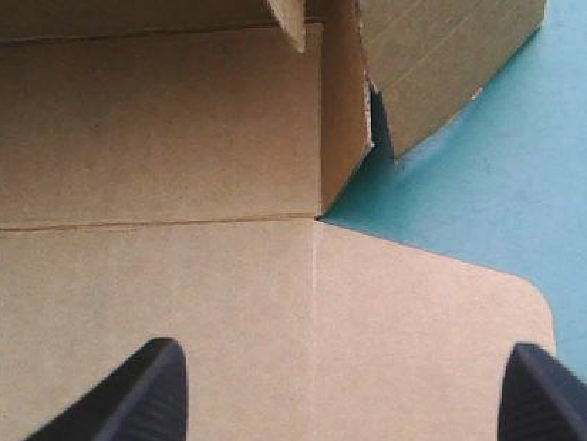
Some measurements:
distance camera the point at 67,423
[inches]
3.6
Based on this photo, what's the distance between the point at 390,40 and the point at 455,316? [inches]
4.9
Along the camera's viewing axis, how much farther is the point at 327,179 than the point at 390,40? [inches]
3.2
